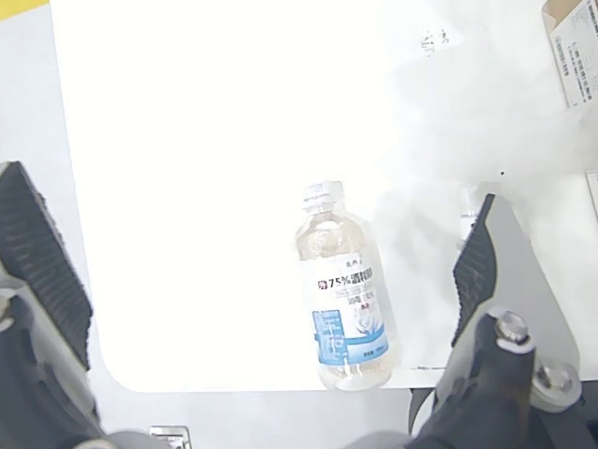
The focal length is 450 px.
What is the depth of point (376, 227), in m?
0.420
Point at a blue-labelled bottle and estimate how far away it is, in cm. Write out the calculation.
Position in the image: (345, 299)
Endpoints: (318, 182), (366, 389)
Span in pixels = √((366 − 318)² + (389 − 182)²) = 212 px
Actual span ≈ 18.0 cm
Distance = focal length × actual span / span in pixels = 450 × 18.0 / 212 = 38.2 cm
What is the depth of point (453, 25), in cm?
39.4
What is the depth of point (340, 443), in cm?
104.5
